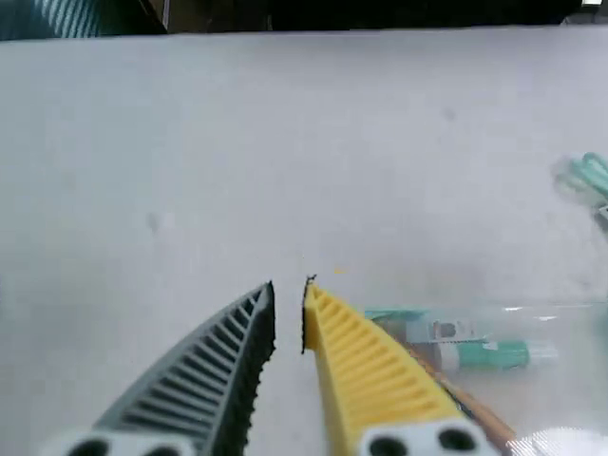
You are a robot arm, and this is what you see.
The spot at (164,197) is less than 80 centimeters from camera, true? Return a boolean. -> true
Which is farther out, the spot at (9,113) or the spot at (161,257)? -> the spot at (9,113)
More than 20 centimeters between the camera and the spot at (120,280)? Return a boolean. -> true
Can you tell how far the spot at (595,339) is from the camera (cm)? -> about 31 centimeters
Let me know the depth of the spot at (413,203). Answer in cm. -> about 36 centimeters
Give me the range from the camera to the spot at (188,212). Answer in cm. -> about 35 centimeters
